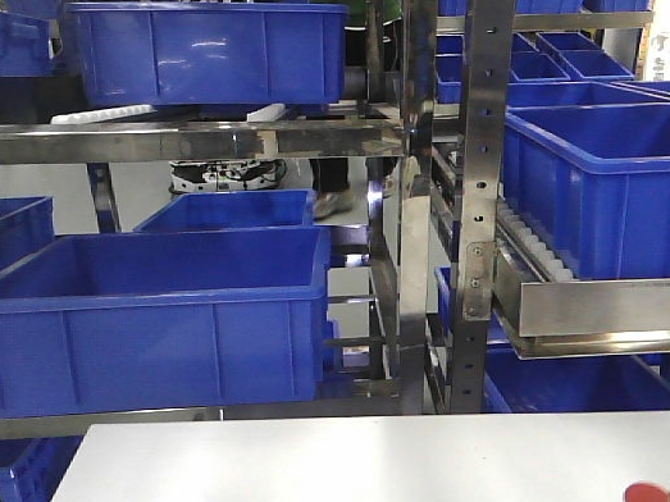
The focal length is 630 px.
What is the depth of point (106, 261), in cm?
116.3
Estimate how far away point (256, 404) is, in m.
0.899
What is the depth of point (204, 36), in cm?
110.9
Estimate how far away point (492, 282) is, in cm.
88.7
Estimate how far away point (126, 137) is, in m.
0.749
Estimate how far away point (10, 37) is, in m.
1.180
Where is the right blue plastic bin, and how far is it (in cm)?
(639, 190), 74.3 cm
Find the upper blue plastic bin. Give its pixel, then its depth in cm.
(131, 53), 111.2 cm
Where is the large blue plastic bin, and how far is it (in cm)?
(168, 318), 84.7 cm
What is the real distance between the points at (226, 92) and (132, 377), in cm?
52.3
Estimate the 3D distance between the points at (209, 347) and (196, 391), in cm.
6.8
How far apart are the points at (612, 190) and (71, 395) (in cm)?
76.0
